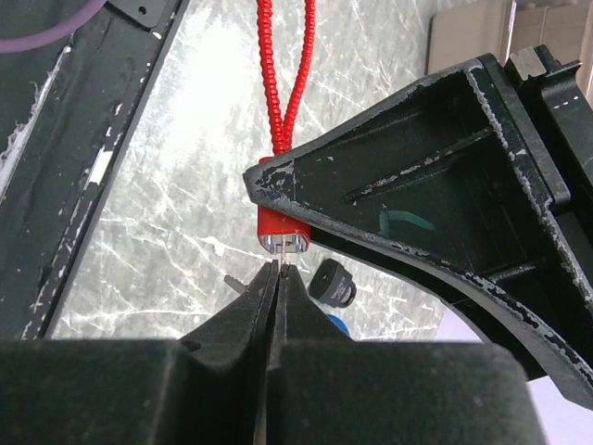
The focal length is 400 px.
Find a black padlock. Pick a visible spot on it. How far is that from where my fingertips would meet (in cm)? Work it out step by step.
Where the fingertips would meet: at (278, 271), depth ≈ 14.9 cm
Black padlock: at (332, 286), depth ≈ 52.6 cm
Forward = object depth − fingertip depth = 52.6 − 14.9 = 37.7 cm
Right of the fingertips ≈ 5.5 cm
Down from the fingertips ≈ 6.8 cm
Distance = √(forward² + right² + down²) = √(37.7² + 5.5² + 6.8²) = 38.7 cm
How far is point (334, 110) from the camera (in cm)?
49.3
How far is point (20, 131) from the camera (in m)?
0.288
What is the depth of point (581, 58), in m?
0.447
